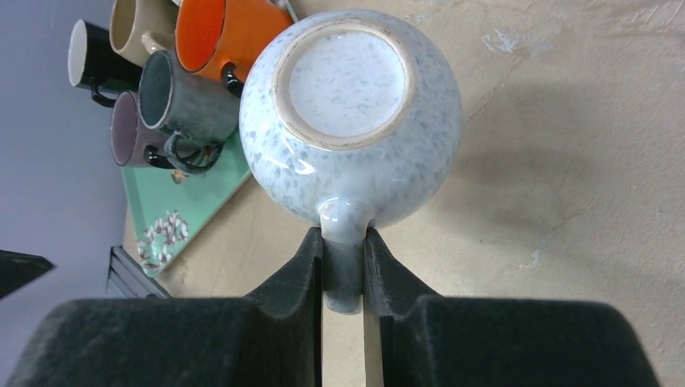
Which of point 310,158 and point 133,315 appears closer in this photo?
point 133,315

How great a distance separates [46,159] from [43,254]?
166mm

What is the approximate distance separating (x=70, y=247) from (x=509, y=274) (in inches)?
28.48

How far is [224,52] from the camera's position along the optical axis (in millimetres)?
286

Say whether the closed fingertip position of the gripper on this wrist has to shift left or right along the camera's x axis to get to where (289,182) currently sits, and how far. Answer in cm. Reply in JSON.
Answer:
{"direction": "left", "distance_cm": 1.9}

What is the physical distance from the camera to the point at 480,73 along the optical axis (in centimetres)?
23.5

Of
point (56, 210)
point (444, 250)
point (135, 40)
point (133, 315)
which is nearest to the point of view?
point (133, 315)

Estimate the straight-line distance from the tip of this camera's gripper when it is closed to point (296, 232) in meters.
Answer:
0.206

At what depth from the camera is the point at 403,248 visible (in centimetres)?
27.1

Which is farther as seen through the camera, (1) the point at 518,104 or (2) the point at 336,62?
(1) the point at 518,104

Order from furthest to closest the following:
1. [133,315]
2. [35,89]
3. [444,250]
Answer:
1. [35,89]
2. [444,250]
3. [133,315]

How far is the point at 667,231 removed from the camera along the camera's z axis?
0.174 m

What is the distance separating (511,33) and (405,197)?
0.167m

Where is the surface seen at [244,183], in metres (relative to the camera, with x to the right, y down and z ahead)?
(-0.121, -0.019, 0.406)

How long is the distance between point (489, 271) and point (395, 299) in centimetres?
17.7

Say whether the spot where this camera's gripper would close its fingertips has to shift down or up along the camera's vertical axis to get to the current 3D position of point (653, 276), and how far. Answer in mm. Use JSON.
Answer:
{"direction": "down", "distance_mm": 25}

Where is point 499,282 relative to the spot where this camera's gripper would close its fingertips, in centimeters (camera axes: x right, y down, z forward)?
(9.9, 3.9, 7.6)

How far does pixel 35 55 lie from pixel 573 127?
70.9cm

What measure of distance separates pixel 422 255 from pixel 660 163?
0.146 m

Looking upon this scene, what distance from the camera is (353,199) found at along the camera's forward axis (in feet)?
0.401

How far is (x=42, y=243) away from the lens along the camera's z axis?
58.9cm

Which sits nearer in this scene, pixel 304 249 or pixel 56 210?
pixel 304 249

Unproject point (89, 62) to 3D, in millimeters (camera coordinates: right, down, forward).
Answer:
(-318, -168, 424)

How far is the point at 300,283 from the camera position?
0.087m

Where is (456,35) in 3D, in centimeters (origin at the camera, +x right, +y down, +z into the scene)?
(7.6, -11.5, 24.6)

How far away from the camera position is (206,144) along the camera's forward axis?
1.257 ft

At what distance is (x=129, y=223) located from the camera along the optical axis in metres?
0.633
